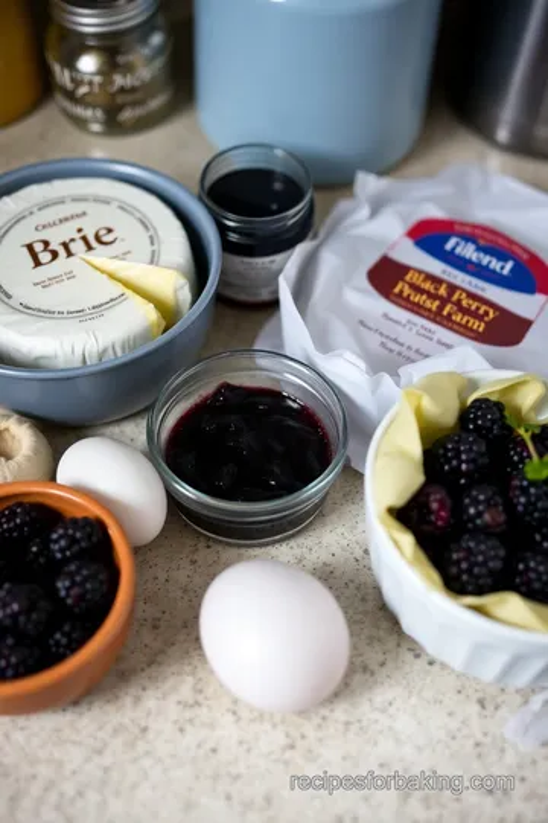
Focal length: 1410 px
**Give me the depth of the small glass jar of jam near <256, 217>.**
66.3 centimetres, roughly.

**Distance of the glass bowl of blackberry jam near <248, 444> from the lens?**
58.7 centimetres or so.

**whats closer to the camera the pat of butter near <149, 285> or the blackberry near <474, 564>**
Looks like the blackberry.

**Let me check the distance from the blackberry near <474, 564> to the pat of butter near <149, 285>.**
Somewhere around 19.5 centimetres.

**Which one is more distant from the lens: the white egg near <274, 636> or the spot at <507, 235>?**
The spot at <507, 235> is farther.

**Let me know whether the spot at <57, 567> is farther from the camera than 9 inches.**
yes

